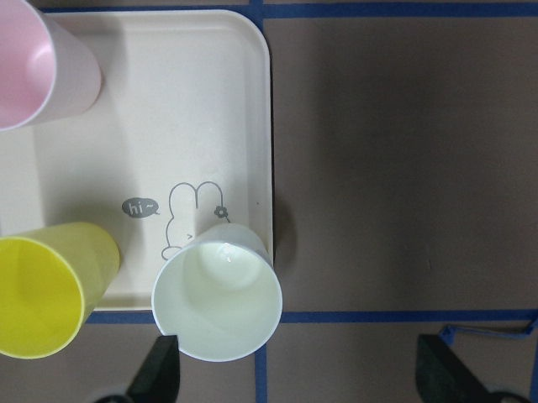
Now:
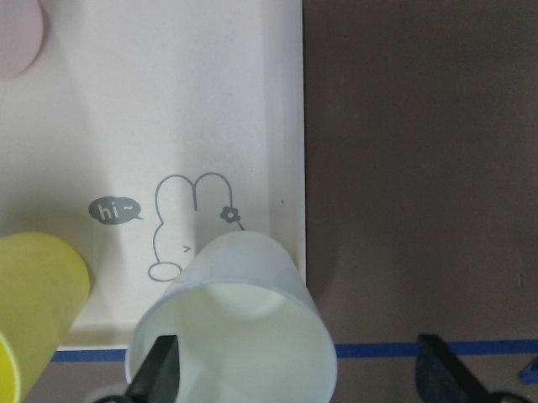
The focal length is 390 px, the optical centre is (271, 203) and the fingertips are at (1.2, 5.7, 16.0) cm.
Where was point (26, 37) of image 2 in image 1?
[90, 89]
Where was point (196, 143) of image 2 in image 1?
[198, 161]
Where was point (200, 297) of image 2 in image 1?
[197, 272]
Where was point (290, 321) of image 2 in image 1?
[261, 287]
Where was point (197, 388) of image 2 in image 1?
[196, 325]
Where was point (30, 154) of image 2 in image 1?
[84, 167]
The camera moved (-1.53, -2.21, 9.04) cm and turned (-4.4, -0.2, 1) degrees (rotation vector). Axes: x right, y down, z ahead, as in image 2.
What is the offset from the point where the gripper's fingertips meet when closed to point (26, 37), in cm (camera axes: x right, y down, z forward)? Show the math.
In image 1: (90, 89)
Lens distortion: small
Without the rotation = (90, 89) rotated by (4.4, 0.2, -1) degrees = (85, 59)
Disparity in x = 85 - 26 = 59 px
Pixels from centre = 85 - 271 = -186 px
Depth = (focal length * move right - pixels from centre * move ahead) / disparity = (390 * (-1.53) - (-186) * 9.04) / 59 = (-596.7 - (-1681.44)) / 59 = 1084.74 / 59 = 18.4 cm
Right of the camera = (x - centre x) * depth / focal length = (26 - 271) * 18.4 / 390 = -11.6 cm
Down from the camera = (y - centre y) * depth / focal length = (37 - 203) * 18.4 / 390 = -7.8 cm
Offset = (right, down, depth) - fingertips = (-11.6, -7.8, 18.4) - (1.2, 5.7, 16.0) = (-12.8, -13.5, 2.4) cm
Would the fingertips close on that exact spot? no
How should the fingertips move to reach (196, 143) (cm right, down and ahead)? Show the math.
In image 1: (198, 161)
Lens distortion: small
Without the rotation = (198, 161) rotated by (4.4, 0.2, -1) degrees = (198, 132)
Disparity in y = 132 - 143 = -11 px
Pixels from centre = 132 - 203 = -71 px
Depth = (focal length * move down - pixels from centre * move ahead) / disparity = (390 * (-2.21) - (-71) * 9.04) / (-11) = (-861.9 - (-641.84)) / (-11) = -220.06 / (-11) = 20.0 cm
Right of the camera = (x - centre x) * depth / focal length = (196 - 271) * 20.0 / 390 = -3.8 cm
Down from the camera = (y - centre y) * depth / focal length = (143 - 203) * 20.0 / 390 = -3.1 cm
Offset = (right, down, depth) - fingertips = (-3.8, -3.1, 20.0) - (1.2, 5.7, 16.0) = (-5.0, -8.8, 4.0) cm
Would the fingertips close on that exact spot? no
